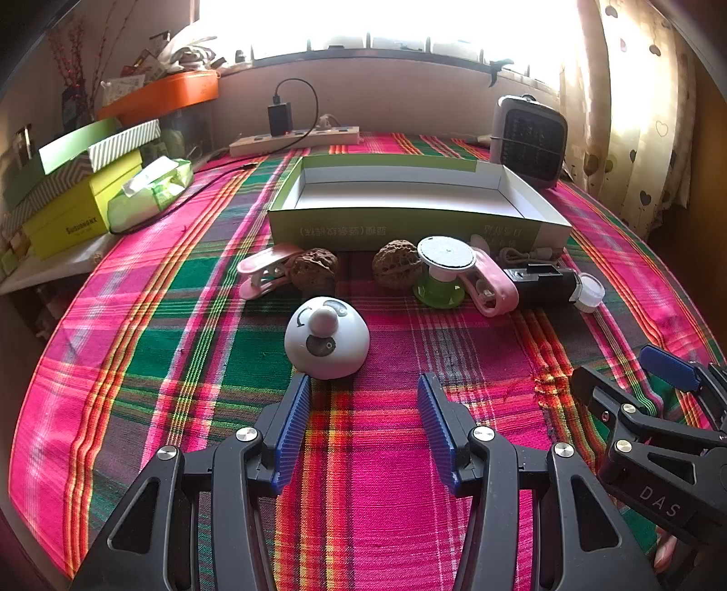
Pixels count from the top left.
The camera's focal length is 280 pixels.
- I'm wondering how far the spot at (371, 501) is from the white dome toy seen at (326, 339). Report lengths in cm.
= 7.2
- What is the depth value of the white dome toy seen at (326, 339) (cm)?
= 12.2
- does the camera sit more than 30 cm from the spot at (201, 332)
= No
